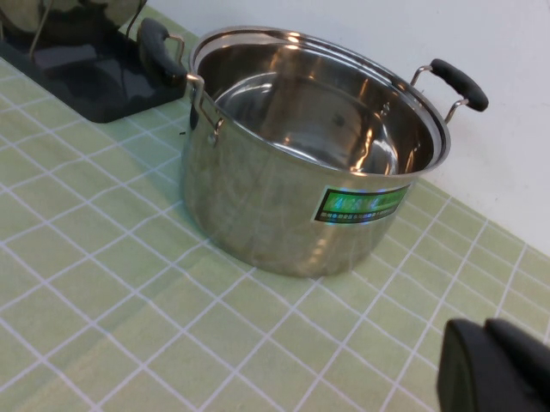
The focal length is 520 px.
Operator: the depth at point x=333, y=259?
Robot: Approx. 17.4 inches.
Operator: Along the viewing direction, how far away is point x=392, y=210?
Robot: Approx. 17.0 inches.
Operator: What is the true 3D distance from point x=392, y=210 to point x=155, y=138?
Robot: Approx. 9.9 inches.
